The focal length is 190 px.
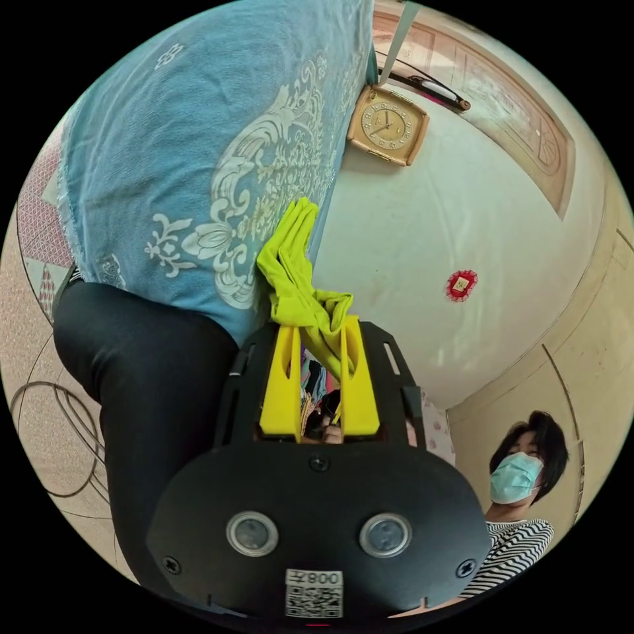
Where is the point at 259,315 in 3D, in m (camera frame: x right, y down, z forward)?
(-0.131, -0.015, 0.396)

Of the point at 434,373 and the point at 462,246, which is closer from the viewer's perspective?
the point at 462,246

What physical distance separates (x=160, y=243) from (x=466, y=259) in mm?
2385

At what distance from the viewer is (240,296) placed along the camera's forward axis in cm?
29.6

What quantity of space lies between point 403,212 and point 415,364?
242.4cm

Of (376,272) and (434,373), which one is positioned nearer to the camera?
(376,272)

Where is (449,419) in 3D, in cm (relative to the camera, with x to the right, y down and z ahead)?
(334.1, 248.7, 362.6)

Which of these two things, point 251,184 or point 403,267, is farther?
point 403,267

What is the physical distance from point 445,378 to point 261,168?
160.66 inches

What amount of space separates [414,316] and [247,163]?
8.075 feet

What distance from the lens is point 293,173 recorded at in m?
0.36

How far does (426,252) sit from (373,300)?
82.6 cm

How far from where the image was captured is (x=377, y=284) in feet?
6.59

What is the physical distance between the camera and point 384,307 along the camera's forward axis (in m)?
2.21

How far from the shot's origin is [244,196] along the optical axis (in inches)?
7.80

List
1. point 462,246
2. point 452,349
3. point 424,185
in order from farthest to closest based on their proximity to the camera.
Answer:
point 452,349 > point 462,246 > point 424,185

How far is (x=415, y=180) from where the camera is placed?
1204mm

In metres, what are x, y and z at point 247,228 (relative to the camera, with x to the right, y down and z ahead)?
(-0.106, -0.139, 0.243)

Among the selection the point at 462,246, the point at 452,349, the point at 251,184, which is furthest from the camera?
the point at 452,349

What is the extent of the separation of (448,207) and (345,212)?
1014 mm

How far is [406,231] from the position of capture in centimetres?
154.7

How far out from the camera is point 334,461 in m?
0.05

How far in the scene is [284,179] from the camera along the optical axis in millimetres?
322
